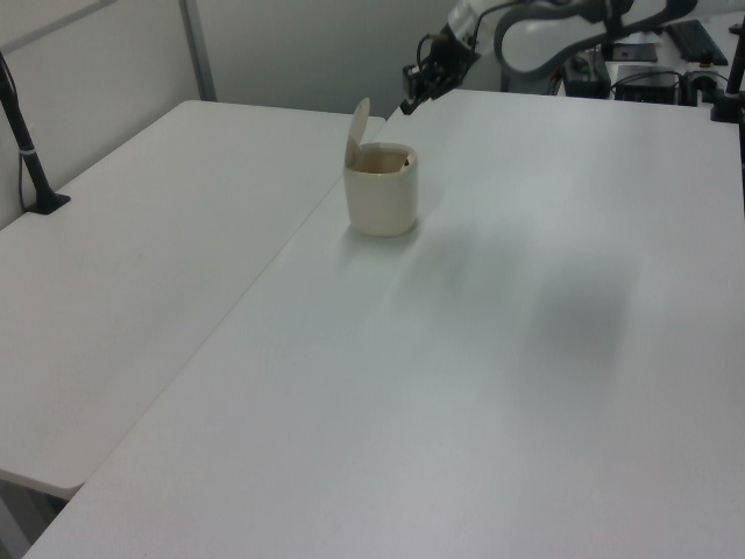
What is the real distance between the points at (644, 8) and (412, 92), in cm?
39.5
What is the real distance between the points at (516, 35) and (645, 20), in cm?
15.9
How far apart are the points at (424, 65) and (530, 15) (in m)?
0.235
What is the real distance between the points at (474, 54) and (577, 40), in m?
0.209
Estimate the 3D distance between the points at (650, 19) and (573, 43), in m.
0.094
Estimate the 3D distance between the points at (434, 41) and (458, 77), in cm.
9.8
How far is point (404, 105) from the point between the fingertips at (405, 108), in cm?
1.6
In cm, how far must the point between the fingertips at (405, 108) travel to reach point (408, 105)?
2.3
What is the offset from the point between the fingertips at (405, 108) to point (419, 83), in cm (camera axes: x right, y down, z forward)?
2.0, -2.9, -5.4
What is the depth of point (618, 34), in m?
0.896
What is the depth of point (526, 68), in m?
0.953
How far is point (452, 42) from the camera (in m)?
1.082
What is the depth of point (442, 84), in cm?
116.8
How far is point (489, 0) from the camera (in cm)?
101.9
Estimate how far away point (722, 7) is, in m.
0.873
